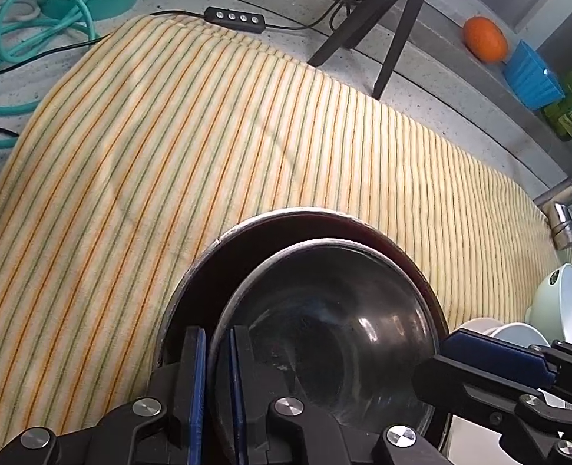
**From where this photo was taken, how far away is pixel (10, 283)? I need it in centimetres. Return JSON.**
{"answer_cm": 14.6}

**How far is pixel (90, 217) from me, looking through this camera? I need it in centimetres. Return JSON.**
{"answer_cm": 17.8}

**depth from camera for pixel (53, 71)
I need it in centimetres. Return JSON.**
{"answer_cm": 24.1}

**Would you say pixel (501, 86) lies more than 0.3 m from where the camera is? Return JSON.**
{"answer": true}

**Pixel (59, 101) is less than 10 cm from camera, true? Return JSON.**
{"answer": false}

